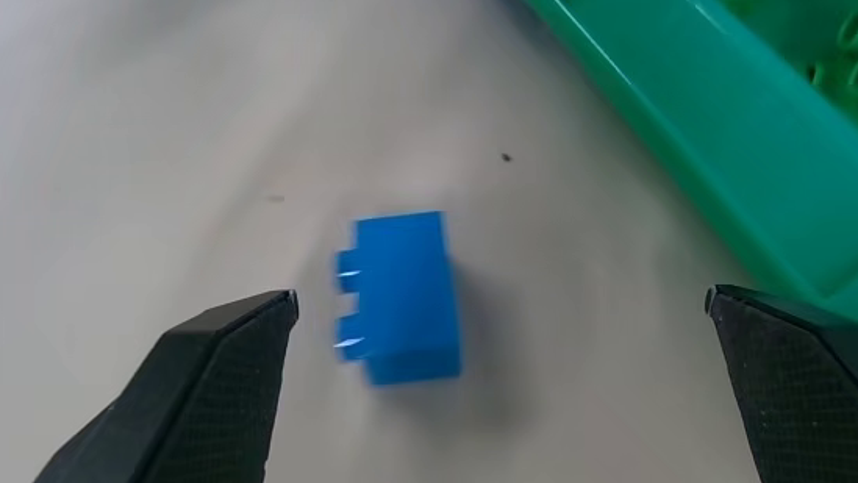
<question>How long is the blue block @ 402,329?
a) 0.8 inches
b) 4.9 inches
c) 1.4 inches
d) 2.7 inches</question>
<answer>c) 1.4 inches</answer>
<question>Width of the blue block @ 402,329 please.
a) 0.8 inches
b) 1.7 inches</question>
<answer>a) 0.8 inches</answer>
